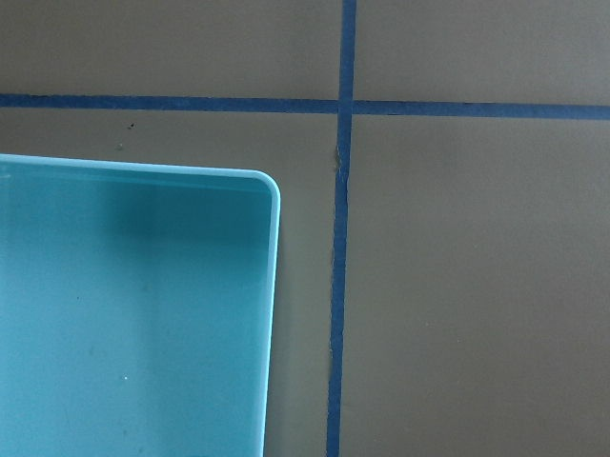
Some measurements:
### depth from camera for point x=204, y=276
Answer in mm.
336 mm

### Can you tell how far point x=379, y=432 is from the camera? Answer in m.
0.341 m

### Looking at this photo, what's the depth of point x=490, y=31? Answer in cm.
31.9 cm

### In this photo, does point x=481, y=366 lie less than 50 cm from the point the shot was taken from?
yes

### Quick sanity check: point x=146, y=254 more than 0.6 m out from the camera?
no

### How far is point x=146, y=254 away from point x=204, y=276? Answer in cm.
4.8 cm

